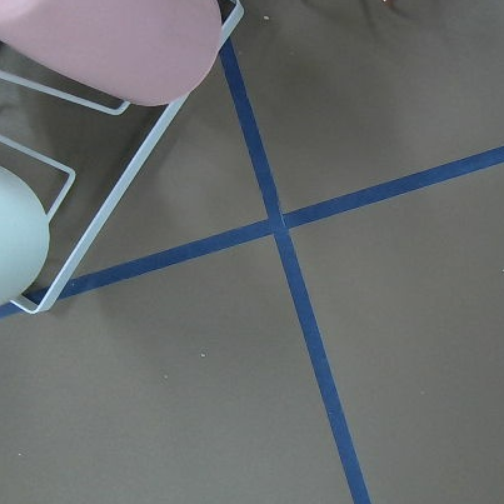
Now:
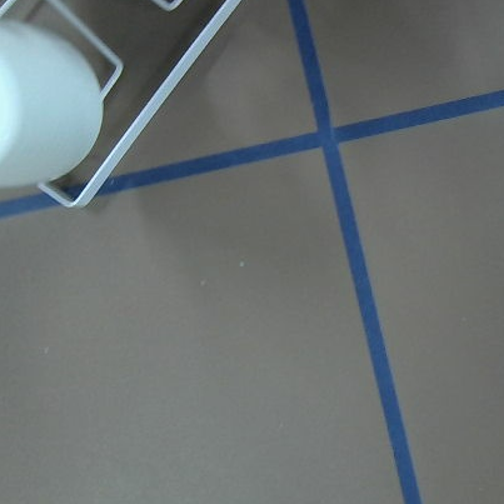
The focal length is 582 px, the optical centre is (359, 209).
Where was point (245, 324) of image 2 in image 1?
[211, 413]
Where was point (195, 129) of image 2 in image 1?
[150, 225]
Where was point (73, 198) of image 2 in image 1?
[35, 304]
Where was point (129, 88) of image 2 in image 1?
[87, 188]
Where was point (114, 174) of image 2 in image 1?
[75, 276]
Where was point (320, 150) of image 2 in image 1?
[272, 237]
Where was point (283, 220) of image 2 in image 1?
[241, 308]
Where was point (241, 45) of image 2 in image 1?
[189, 141]
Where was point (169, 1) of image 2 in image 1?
[115, 108]
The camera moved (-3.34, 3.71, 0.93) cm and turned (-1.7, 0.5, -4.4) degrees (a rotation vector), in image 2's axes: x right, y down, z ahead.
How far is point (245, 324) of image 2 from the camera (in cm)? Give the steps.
Match in image 1: (211, 413)
Lens distortion: small
Without the rotation = (211, 413) rotated by (1.7, -0.5, 4.4) degrees = (193, 382)
Shift in y = 382 − 324 = 58 px
Pixels from centre = 382 − 209 = 173 px
Depth = (focal length × move down − pixels from centre × move ahead) / shift = (582 × 3.71 − 173 × 0.93) / 58 = (2159.22 − 160.89) / 58 = 1998.33 / 58 = 34.5 cm
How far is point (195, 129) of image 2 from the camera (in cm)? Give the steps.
Match in image 1: (150, 225)
Lens distortion: small
Without the rotation = (150, 225) rotated by (1.7, -0.5, 4.4) degrees = (144, 191)
Shift in y = 191 − 129 = 62 px
Pixels from centre = 191 − 209 = -18 px
Depth = (focal length × move down − pixels from centre × move ahead) / shift = (582 × 3.71 − (-18) × 0.93) / 62 = (2159.22 − (-16.74)) / 62 = 2175.96 / 62 = 35.1 cm
